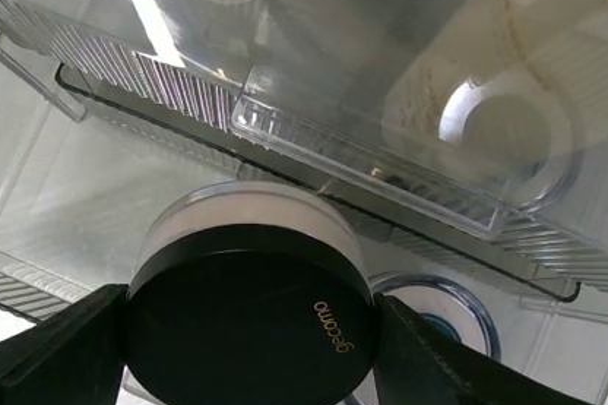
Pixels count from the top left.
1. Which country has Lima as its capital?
Lima is the capital of Peru.
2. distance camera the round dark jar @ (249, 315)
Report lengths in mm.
130 millimetres
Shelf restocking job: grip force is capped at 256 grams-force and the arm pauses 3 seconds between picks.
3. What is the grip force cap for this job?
256 grams-force
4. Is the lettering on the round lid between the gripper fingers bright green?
No, the lettering on that lid is gold-coloured.
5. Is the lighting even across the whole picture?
No, most of the picture is fairly dim and grey, with a few bright reflections.
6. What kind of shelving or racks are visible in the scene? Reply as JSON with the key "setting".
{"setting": "clear shelving with metal wire racks"}
